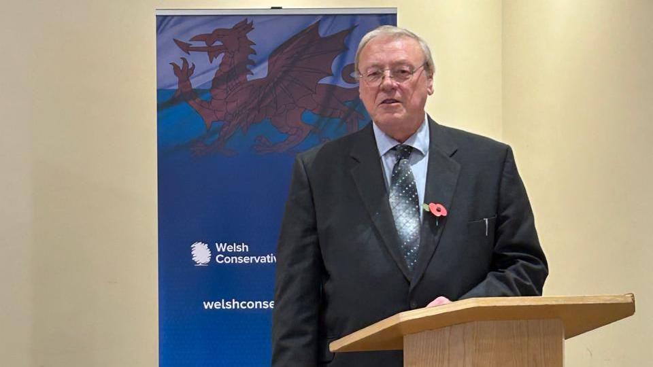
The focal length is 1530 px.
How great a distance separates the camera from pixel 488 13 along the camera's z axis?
8602 millimetres

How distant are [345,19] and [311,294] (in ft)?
9.22

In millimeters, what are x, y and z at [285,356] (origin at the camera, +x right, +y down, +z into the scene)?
(-113, 474, 4176)

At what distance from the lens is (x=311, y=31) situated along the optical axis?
6.93 metres

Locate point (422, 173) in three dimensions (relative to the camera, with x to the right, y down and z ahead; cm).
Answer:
(27, -3, 436)

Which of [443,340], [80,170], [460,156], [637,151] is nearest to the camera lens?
[443,340]

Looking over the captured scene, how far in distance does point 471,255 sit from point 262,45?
118 inches

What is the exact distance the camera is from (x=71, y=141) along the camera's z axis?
27.2 ft

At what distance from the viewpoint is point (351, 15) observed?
6.89 m

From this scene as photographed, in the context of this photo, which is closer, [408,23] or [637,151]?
[637,151]

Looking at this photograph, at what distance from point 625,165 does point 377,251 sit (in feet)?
5.65

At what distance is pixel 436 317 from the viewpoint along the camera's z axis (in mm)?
2811

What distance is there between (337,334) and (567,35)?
292 centimetres

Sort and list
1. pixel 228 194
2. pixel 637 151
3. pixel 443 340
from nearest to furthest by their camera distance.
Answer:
1. pixel 443 340
2. pixel 637 151
3. pixel 228 194

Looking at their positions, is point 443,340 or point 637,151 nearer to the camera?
point 443,340

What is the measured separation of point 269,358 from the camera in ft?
22.0

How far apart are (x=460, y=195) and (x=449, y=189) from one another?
4cm

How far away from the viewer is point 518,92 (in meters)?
8.03

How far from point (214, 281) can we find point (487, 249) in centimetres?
277

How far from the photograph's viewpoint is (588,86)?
6.22 meters

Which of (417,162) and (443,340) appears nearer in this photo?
(443,340)

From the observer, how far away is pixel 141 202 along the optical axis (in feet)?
27.3

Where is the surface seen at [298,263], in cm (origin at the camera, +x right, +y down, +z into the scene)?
(-8, 22, 429)
